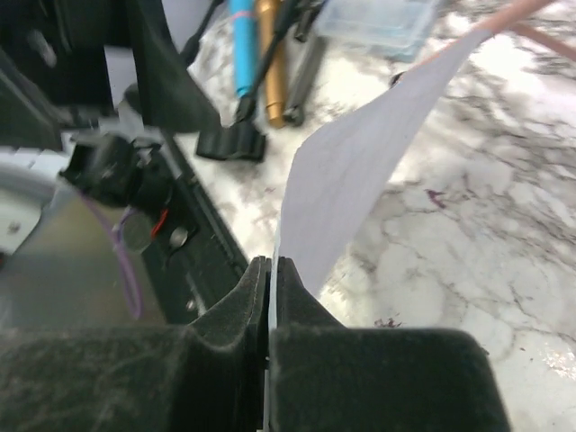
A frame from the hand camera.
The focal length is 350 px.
Question: what is distance of the point at (170, 370) to the camera
Use cm. Digits only.
Answer: 3.2

Question: Based on this photo, what's the distance between the point at (150, 390) and the point at (14, 134) in cm? Digits only.
Answer: 17.1

Question: Is the point at (150, 390) or the point at (359, 73) the nearer one?
Answer: point at (150, 390)

Question: How far off is the point at (14, 134) from whoever took this picture in cm? Digits only.
Answer: 15.2

Question: How far back from the lens is the point at (364, 323) in cm? Digits only.
Answer: 35.2

Question: how far away is the point at (456, 202) from the camera in this shot
Use cm. Digits only.
Answer: 34.2

Question: Does the point at (407, 155) fall at a range of less than 50 cm from the camera? Write 1 for yes and 0 for no.
Answer: 1

Question: Distance from the point at (407, 155) to the point at (170, 370) in cm? Digits only.
Answer: 38.4

